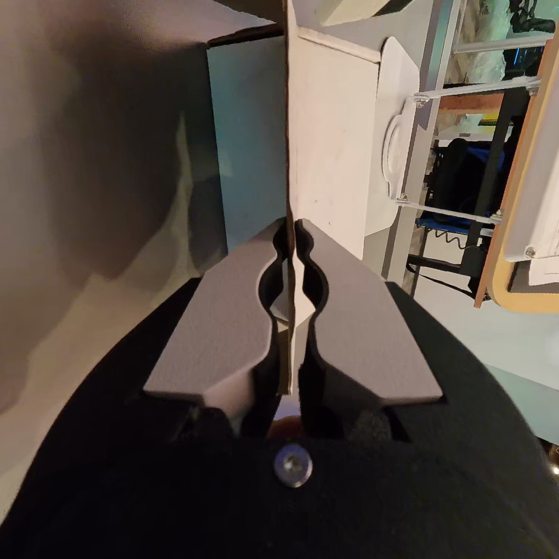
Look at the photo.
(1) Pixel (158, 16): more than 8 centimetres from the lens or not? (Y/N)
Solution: Y
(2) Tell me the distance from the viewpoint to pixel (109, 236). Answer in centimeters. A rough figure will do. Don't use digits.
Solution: fourteen centimetres
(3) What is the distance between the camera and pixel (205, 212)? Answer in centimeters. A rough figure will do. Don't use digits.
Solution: eighteen centimetres
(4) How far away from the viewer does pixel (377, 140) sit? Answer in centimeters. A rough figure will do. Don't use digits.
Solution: thirty-five centimetres
